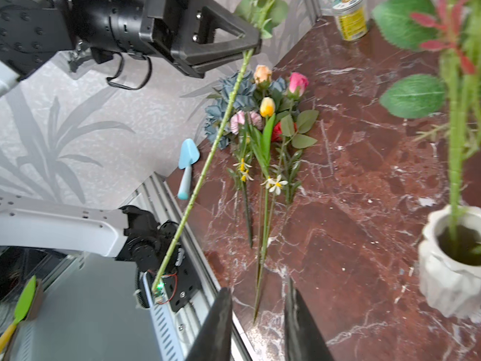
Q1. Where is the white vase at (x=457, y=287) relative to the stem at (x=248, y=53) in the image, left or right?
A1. Right.

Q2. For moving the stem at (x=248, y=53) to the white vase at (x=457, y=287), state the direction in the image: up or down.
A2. Down.

